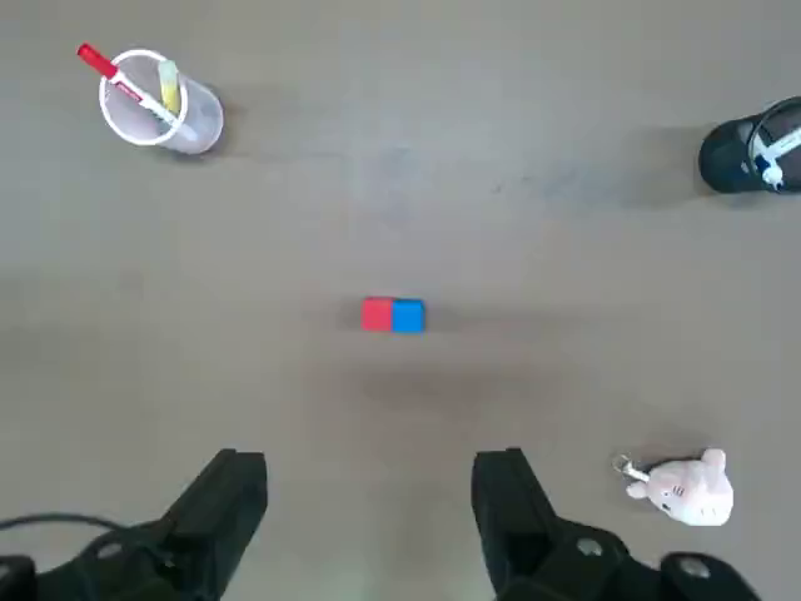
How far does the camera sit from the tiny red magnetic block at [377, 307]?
0.569 m

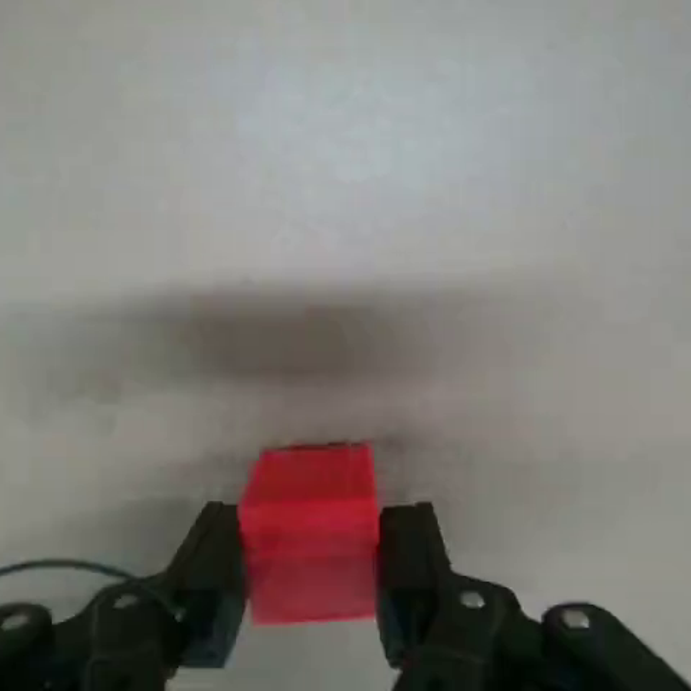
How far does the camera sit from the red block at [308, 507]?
0.129 m

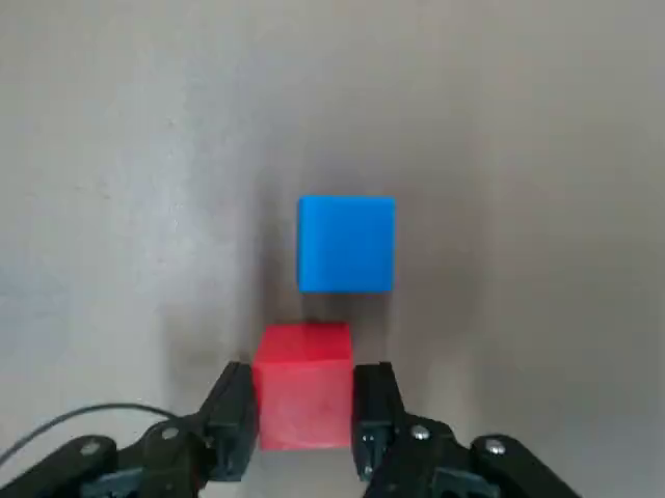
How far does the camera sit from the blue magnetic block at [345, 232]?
0.145 m

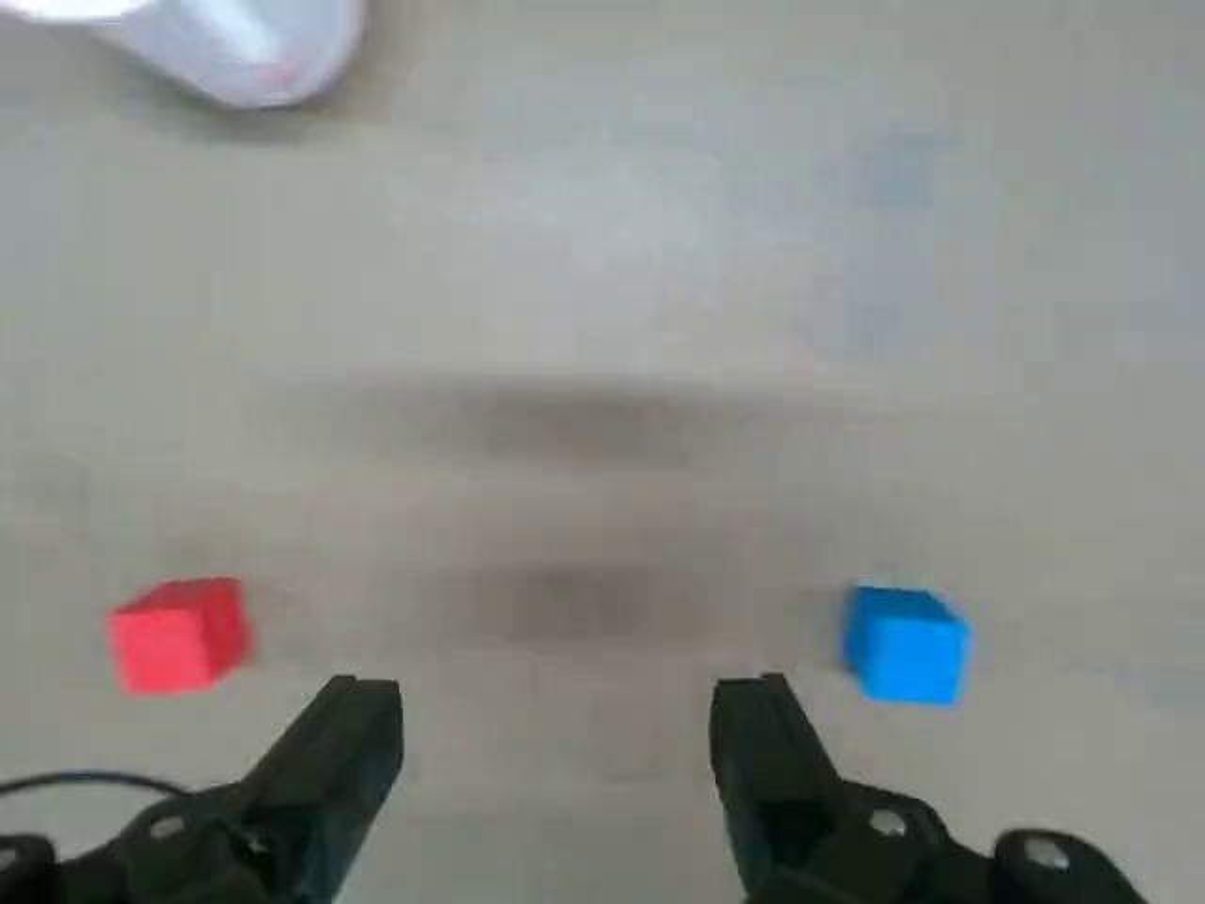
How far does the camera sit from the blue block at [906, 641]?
0.281 m

